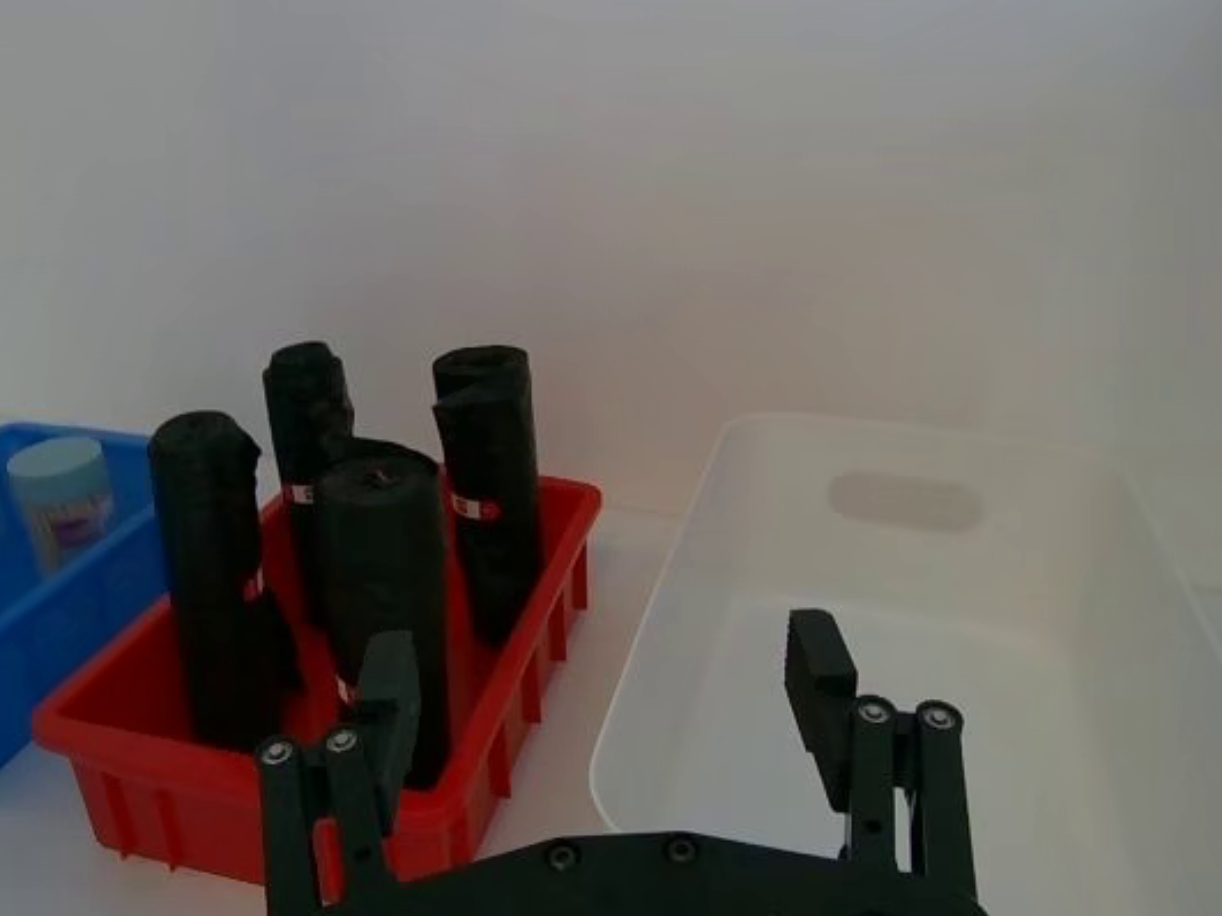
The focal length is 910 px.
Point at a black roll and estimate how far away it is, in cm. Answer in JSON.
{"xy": [240, 663], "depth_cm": 39.7}
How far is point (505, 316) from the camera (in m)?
0.60
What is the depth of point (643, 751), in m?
0.34
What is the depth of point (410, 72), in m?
0.56
